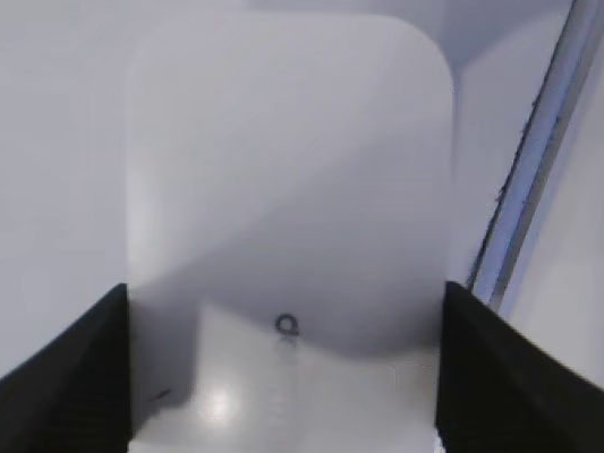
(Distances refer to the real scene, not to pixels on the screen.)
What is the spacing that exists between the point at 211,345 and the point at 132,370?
1.6 cm

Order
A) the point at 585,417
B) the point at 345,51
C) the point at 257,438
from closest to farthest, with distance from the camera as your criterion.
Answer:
the point at 585,417, the point at 345,51, the point at 257,438

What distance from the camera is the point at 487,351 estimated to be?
90mm

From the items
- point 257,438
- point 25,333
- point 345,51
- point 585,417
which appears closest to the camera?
point 585,417

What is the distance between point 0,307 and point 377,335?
162 mm

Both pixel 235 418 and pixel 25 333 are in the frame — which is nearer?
pixel 235 418

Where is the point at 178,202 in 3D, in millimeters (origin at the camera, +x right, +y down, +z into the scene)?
(-22, -4, 100)

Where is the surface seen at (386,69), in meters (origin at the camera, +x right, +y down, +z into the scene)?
(0.015, -0.027, 0.095)

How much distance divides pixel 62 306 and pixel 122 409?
121 millimetres

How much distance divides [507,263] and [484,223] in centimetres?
2.0

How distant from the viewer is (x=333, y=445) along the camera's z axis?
0.378ft

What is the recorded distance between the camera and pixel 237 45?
0.304ft

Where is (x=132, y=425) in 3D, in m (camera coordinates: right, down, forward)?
(-0.033, 0.038, 0.110)

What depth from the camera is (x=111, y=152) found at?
0.197 meters

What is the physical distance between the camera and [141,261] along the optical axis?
102 millimetres

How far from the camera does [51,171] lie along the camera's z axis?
19.7cm

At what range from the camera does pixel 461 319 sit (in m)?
0.100

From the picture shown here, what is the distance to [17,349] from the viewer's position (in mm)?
214

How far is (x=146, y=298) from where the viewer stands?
0.343 ft

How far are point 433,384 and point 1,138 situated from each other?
0.541 feet

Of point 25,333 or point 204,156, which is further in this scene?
point 25,333

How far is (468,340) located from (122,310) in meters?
0.062
